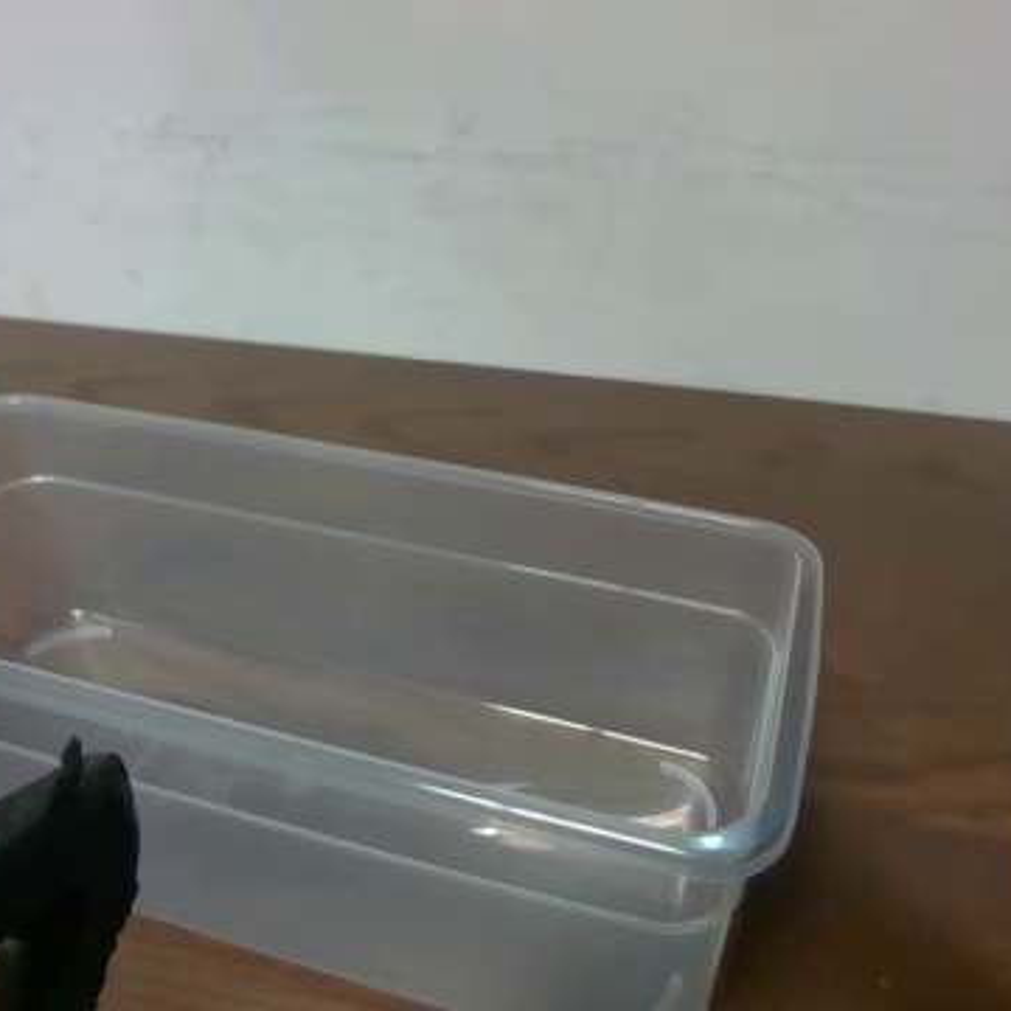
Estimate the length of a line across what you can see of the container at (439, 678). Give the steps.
Actual size: about 15.8 cm
Edges: (199, 931), (286, 439)
Size in pixels = sqrt((286 - 199)^2 + (931 - 439)^2) = 500 px
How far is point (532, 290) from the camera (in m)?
0.599
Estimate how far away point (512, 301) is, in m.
0.605
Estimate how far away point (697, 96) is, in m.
0.522
